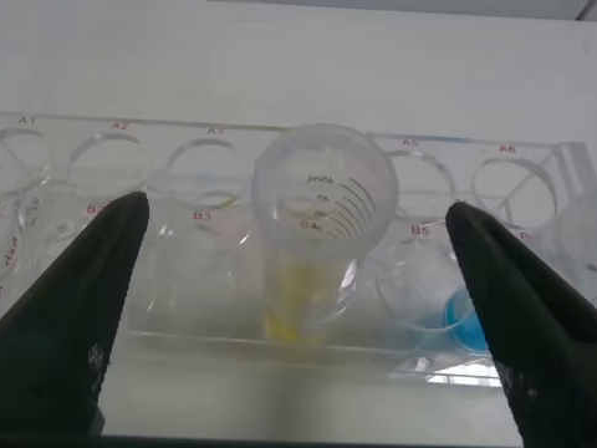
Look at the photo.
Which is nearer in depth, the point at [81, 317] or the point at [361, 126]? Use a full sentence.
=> Looking at the point at [81, 317] and the point at [361, 126], the camera sits closer to the point at [81, 317].
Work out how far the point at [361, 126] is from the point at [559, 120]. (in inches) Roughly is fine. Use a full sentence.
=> The estimated distance from the point at [559, 120] to the point at [361, 126] is 5 inches.
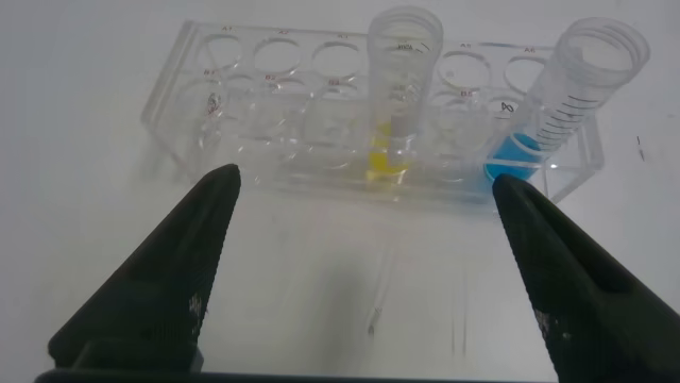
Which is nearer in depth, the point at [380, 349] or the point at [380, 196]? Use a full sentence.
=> Looking at the point at [380, 349] and the point at [380, 196], the camera sits closer to the point at [380, 349].
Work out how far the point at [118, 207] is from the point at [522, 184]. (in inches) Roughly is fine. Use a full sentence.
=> The estimated distance from the point at [522, 184] to the point at [118, 207] is 10 inches.
